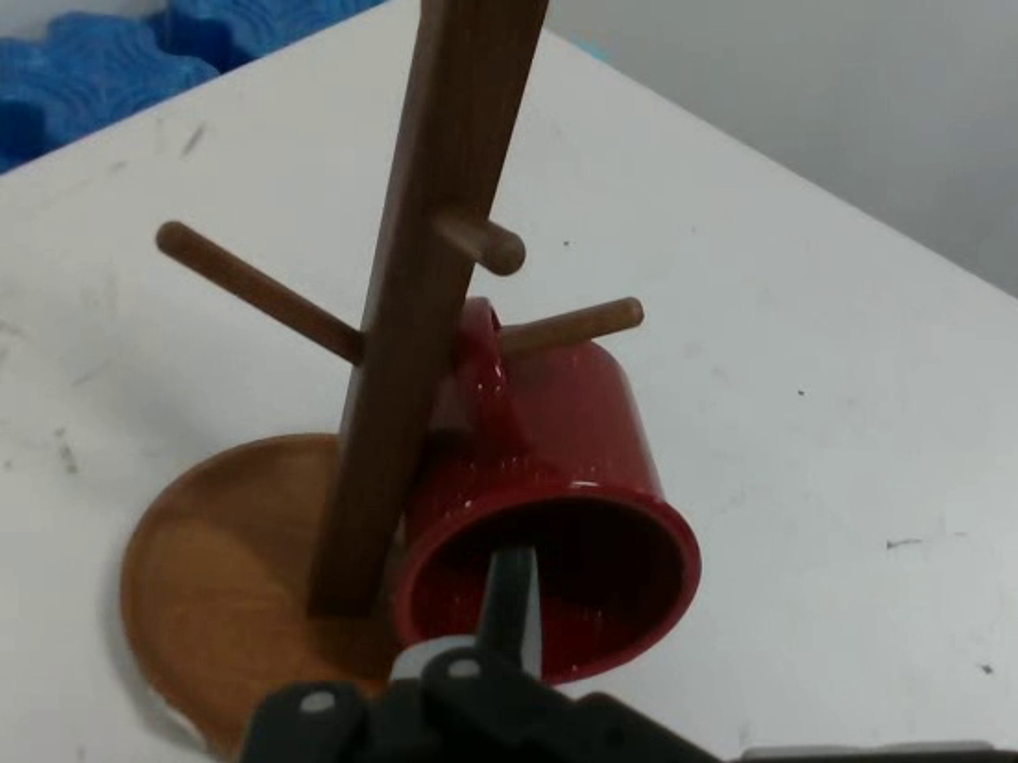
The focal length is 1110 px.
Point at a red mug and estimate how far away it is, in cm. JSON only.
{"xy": [536, 451], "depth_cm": 33.1}
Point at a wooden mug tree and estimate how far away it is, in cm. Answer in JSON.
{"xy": [255, 558], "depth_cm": 40.7}
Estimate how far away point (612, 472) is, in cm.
33.2
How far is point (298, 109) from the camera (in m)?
0.631
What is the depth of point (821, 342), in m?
0.635
